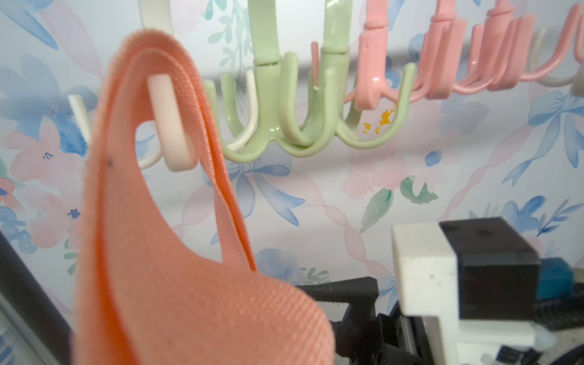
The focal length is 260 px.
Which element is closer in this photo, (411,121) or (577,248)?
(411,121)

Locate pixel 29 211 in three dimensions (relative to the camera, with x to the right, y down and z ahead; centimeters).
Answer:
(-37.5, 3.8, 34.0)

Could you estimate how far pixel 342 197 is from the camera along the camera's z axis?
455 millimetres

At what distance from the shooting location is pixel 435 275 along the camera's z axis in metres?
0.098

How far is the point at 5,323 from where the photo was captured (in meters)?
0.351

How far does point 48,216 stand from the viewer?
0.349 meters

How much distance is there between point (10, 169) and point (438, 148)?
63.9 cm

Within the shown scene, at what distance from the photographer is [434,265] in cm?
9.8

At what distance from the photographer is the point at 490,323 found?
0.308ft

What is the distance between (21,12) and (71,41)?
0.049 meters

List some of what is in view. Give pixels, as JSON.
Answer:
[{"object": "white hook", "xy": [170, 130]}]

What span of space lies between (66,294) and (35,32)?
1.198ft

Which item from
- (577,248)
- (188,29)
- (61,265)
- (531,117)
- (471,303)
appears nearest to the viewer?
(471,303)

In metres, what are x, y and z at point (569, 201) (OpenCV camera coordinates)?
(0.572, 0.040, 0.570)

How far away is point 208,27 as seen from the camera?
32.7 centimetres

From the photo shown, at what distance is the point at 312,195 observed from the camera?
17.30 inches

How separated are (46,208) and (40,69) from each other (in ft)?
0.580

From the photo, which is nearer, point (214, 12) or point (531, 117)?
point (214, 12)
